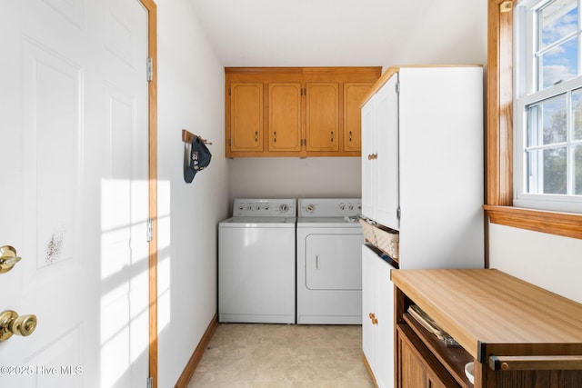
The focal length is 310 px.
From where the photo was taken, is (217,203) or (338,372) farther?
(217,203)

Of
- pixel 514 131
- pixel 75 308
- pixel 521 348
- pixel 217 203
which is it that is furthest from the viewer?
pixel 217 203

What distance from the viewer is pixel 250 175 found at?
3.64m

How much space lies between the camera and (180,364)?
1944mm

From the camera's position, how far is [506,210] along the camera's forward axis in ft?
4.49

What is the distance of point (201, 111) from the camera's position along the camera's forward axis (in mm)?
2461

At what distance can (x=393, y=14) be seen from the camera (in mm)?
2279

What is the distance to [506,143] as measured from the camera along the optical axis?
146cm

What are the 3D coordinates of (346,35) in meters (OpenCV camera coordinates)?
(0.47, -1.33, 2.59)

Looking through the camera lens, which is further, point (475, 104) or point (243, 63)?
point (243, 63)

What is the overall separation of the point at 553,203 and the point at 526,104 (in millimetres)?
476

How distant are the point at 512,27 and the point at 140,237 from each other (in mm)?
2010

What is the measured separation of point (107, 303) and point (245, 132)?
2.44 meters

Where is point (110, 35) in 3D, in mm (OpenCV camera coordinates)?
(-702, -615, 1200)

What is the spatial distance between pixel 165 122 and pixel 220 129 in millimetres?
1437

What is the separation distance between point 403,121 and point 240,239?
197 cm

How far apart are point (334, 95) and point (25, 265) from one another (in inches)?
120

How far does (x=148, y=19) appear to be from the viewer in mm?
1535

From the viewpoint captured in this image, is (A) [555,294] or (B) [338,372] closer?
(A) [555,294]

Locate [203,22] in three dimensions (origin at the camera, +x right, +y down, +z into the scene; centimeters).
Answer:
(-67, -132, 238)

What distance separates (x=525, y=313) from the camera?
0.98 metres

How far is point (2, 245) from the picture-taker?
74 centimetres

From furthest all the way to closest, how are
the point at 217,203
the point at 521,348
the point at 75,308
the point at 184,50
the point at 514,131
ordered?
the point at 217,203 > the point at 184,50 > the point at 514,131 > the point at 75,308 > the point at 521,348
